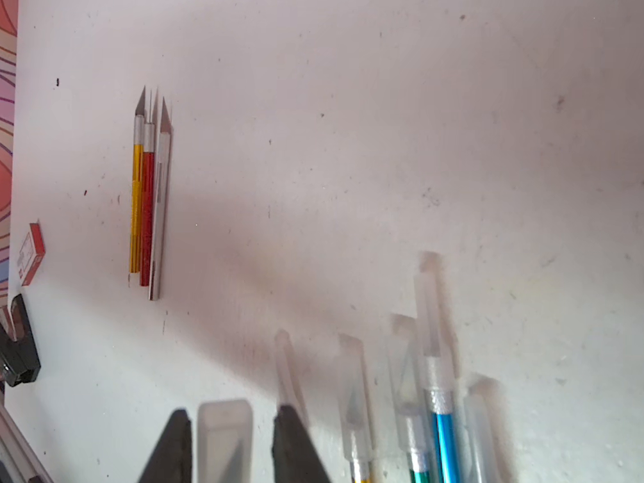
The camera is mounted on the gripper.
Can you tell how far the spot at (33, 370) is from the camera? In millimeters, please. Reply in plain English. -> Relative to the camera, the spot at (33, 370) sits at a depth of 450 mm.
How far do you reckon the spot at (544, 384) is from the spot at (591, 170)? In millimeters, please. Reply in plain English. -> The vector from the spot at (544, 384) to the spot at (591, 170) has a length of 69 mm.
How far is the spot at (109, 52) from me, looking through this camera? In millimeters, please. Reply in plain English. -> The distance from the camera to the spot at (109, 52) comes out to 340 mm.
I want to know how far the spot at (591, 170) is from the camera. In millimeters, please. Reply in plain English. -> From the look of it, the spot at (591, 170) is 158 mm from the camera.
Could you estimate how far the spot at (325, 360) is from the camera? In millimeters, please. Reply in plain English. -> The distance from the camera to the spot at (325, 360) is 224 mm.
Which one is more distant from the lens: the spot at (189, 200) or the spot at (544, 384)? Reply in plain English. -> Measured from the camera, the farther of the spot at (189, 200) and the spot at (544, 384) is the spot at (189, 200).
